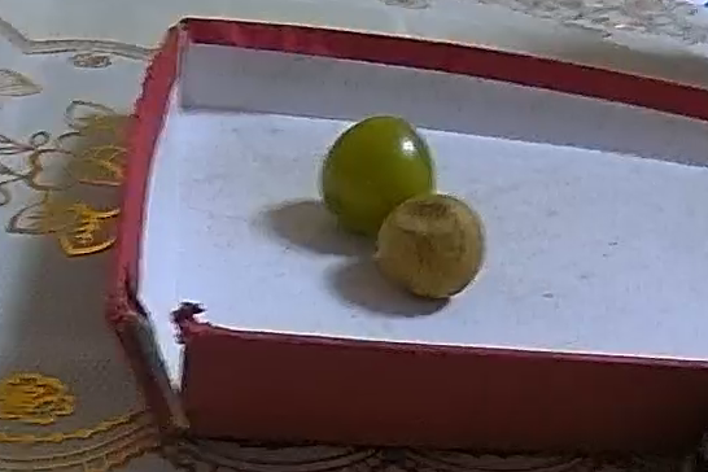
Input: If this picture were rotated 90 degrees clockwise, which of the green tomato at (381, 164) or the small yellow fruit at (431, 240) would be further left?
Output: the small yellow fruit
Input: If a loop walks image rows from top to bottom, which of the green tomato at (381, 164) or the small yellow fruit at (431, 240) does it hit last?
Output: the small yellow fruit
